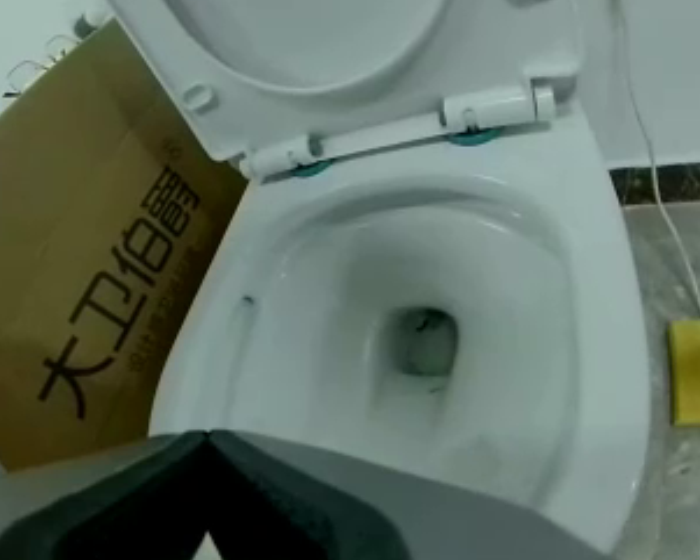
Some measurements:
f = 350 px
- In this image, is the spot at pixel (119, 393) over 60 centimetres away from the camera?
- no
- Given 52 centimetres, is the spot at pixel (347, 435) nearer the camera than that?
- yes
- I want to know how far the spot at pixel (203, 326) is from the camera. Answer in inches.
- 12.1 inches
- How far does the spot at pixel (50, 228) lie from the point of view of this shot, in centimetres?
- 26.3 centimetres
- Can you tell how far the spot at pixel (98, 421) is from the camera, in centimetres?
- 31.4 centimetres
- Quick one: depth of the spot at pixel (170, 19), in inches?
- 9.3 inches
